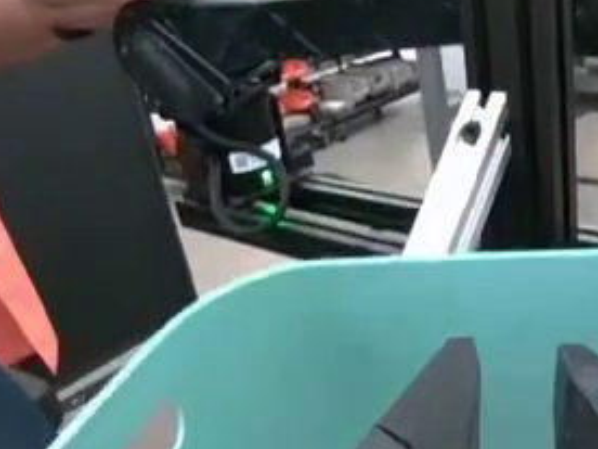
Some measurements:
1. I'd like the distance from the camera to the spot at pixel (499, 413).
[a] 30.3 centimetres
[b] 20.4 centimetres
[b]
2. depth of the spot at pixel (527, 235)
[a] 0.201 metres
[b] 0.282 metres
[b]
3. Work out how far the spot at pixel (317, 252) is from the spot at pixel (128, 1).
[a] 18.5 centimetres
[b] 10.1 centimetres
[a]
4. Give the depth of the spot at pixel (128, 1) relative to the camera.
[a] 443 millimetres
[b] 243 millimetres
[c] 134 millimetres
[a]
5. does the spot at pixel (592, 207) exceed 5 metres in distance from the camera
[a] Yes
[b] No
[b]
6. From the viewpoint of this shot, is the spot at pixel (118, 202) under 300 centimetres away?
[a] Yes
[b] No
[a]
